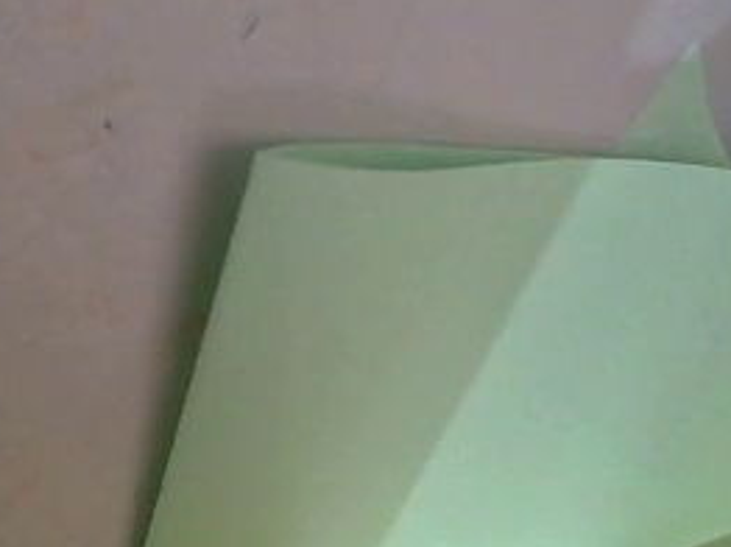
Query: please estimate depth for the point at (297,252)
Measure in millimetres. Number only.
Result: 74
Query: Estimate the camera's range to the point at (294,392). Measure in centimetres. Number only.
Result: 7.8
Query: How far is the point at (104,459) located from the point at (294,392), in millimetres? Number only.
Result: 16
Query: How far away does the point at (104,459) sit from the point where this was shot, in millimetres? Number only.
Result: 67
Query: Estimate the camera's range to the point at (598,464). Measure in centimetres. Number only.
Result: 11.8
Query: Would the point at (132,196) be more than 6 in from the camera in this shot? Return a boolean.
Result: false
